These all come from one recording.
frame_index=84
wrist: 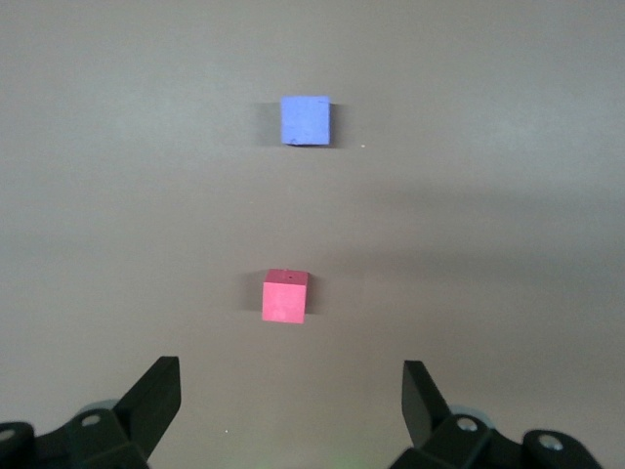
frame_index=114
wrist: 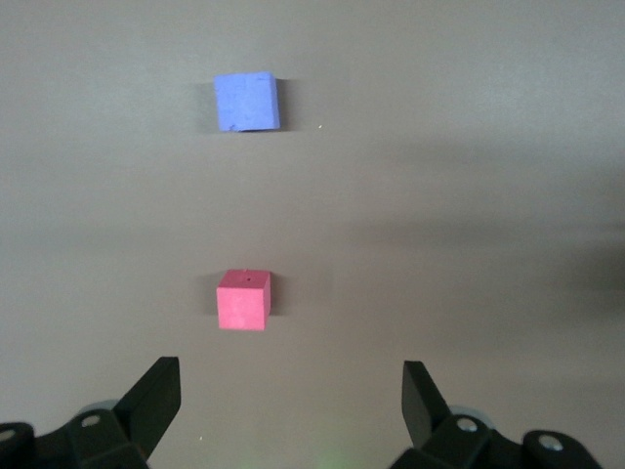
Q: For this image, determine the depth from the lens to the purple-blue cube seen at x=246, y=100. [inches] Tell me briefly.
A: Roughly 16.2 inches.
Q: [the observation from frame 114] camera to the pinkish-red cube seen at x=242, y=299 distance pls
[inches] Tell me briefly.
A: The pinkish-red cube seen at x=242, y=299 sits about 19.0 inches away.
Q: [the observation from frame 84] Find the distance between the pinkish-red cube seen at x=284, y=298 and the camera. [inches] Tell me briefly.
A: Estimated at 21.2 inches.
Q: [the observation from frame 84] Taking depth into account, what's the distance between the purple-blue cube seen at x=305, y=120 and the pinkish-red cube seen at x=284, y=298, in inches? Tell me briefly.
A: Straight line: 9.6 inches.
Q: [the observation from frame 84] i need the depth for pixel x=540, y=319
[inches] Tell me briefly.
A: It's 23.6 inches away.
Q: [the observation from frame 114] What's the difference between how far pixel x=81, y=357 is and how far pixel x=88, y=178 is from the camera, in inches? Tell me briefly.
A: 3.3 inches, approximately.
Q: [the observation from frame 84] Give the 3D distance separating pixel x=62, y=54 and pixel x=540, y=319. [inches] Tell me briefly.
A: I'd say 32.1 inches.
